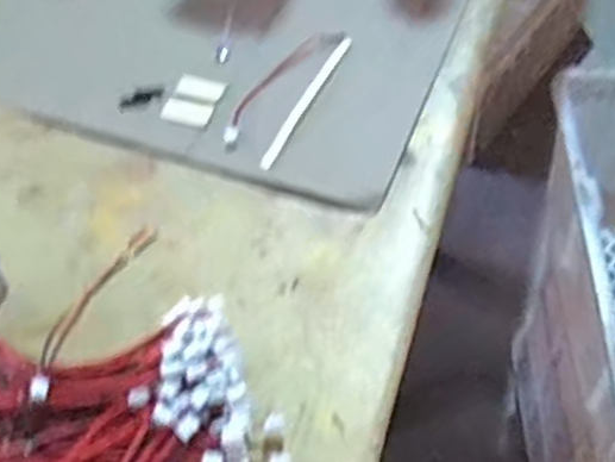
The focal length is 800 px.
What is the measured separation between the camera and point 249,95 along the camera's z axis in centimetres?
44.6

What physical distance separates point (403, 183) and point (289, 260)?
0.235ft

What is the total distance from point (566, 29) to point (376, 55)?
1.116m

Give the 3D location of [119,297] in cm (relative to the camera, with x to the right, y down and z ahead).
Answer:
(-8.9, 3.1, 38.3)

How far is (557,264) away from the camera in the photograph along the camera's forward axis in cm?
86.4

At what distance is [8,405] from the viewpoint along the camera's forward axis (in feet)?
1.129

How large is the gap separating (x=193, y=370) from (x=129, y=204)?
11.6 cm

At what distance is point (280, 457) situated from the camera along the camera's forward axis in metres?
0.331

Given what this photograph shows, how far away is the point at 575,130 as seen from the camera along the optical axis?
2.420ft

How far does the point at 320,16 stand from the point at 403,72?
0.066m

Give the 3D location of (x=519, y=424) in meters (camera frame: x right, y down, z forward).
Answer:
(0.286, 0.261, 1.070)

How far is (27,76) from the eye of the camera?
47.3 cm

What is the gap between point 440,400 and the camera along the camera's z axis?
112.1 centimetres

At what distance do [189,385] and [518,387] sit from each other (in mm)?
842

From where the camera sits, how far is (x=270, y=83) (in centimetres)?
45.0

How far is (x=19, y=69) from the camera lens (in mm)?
477

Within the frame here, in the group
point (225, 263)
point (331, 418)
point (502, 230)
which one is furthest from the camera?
point (502, 230)

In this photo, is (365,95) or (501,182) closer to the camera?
(365,95)

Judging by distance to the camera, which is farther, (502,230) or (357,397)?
(502,230)

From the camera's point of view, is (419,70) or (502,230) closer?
(419,70)

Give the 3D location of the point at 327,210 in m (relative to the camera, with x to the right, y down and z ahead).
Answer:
(0.010, -0.010, 0.404)

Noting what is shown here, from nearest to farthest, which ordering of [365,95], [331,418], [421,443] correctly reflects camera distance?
[331,418] → [365,95] → [421,443]

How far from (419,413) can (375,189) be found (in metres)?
0.765
